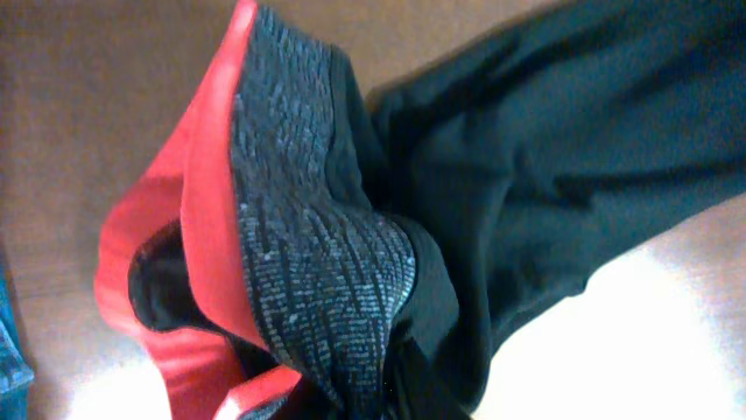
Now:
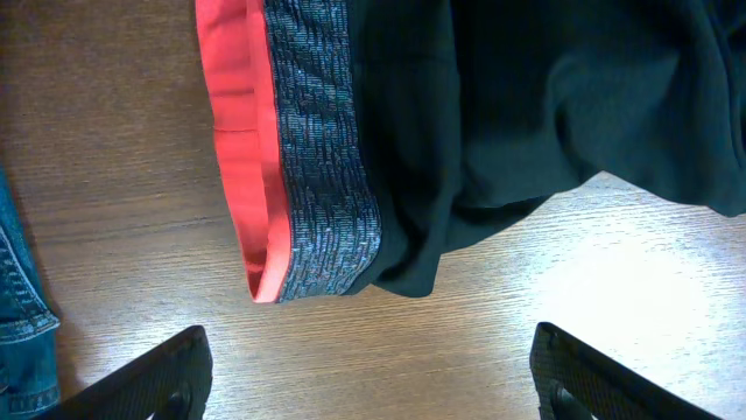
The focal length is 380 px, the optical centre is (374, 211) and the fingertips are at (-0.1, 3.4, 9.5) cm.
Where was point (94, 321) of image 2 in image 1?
[68, 371]
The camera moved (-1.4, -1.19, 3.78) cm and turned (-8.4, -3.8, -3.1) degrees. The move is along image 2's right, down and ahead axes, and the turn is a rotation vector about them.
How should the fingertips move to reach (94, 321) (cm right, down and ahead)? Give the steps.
In image 1: (68, 371)
Lens distortion: small
With the camera's turn undone = (68, 371) rotated by (8.4, 3.8, 3.1) degrees = (114, 289)
Disparity in y = 289 − 321 = -32 px
Pixels from centre = 289 − 211 = 78 px
Depth = (focal length × move down − pixels from centre × move ahead) ÷ disparity = (380 × (-1.19) − 78 × 3.78) ÷ (-32) = (-452.2 − 294.84) ÷ (-32) = -747.04 ÷ (-32) = 23.3 cm
Right of the camera ≈ -17.4 cm
Down from the camera ≈ 6.9 cm
From the fingertips = (right, down, depth) − fingertips = (-17.4, 6.9, 23.3) − (-0.1, 3.4, 9.5) = (-17.3, 3.5, 13.8) cm
Between the fingers? no
